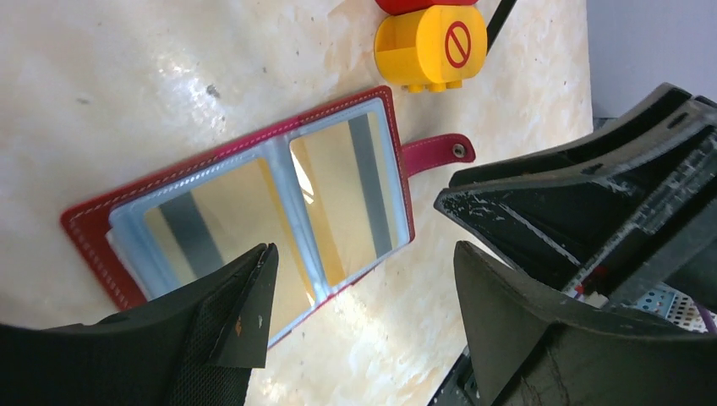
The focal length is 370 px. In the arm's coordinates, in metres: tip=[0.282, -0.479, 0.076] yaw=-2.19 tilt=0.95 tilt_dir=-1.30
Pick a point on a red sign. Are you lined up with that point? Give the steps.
Red sign: pixel (457, 34)
Where the gripper would land if lowered vertically: (303, 228)
Offset right in the image ≈ 0.081 m
Offset up in the image ≈ 0.101 m
Image right, in the arm's axes = (cos(yaw), sin(yaw)) = (cos(-2.19), sin(-2.19)) = (-0.580, -0.814)
Image up, in the arm's axes = (-sin(yaw), cos(yaw)) = (0.814, -0.580)
Move = offset right * image right + offset up * image up = 0.081 * (-0.580, -0.814) + 0.101 * (0.814, -0.580) = (0.035, -0.125) m
Target = tip + move = (0.282, -0.479) + (0.035, -0.125) = (0.317, -0.604) m
Length of the move = sqrt(0.035^2 + (-0.125)^2) = 0.130 m
Lined up (within 0.02 m)? 0.130 >= 0.02, so no
